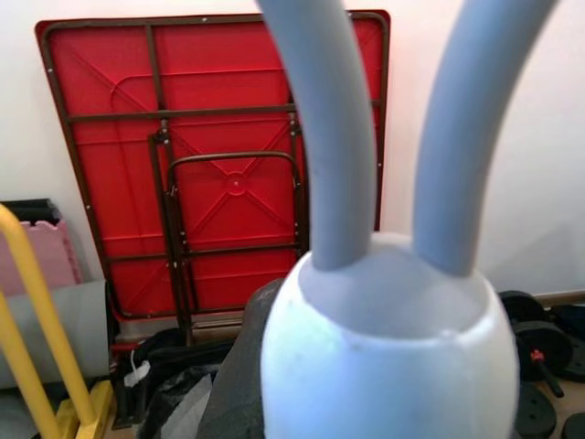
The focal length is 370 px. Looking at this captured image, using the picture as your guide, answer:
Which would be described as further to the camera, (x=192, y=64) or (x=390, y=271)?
(x=192, y=64)

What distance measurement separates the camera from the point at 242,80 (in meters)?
0.968

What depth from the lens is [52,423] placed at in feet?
3.128

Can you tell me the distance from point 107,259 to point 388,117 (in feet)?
3.109

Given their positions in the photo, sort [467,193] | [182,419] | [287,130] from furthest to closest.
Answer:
[287,130] → [182,419] → [467,193]

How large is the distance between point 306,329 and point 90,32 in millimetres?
1077

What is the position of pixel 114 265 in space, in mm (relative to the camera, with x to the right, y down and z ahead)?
(-557, 156, 1137)

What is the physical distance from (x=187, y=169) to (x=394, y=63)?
650 millimetres

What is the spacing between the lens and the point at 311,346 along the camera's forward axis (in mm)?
59

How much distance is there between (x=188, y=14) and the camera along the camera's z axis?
3.010 ft

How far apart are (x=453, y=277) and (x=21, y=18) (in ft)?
4.003

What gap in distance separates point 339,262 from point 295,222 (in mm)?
1068

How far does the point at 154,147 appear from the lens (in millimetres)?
987

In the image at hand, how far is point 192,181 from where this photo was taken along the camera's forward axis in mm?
1063

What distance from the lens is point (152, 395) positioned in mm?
870

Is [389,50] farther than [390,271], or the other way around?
[389,50]

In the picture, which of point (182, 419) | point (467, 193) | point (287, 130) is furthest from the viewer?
point (287, 130)

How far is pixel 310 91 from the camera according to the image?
0.054 meters

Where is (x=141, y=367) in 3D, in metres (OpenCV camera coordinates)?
(-0.489, 0.483, 1.167)

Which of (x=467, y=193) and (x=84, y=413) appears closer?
(x=467, y=193)

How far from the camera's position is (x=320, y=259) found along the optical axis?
0.221ft

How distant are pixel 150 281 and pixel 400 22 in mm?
1052

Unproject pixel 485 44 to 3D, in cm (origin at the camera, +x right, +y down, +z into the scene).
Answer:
(2.6, -2.4, 5.1)
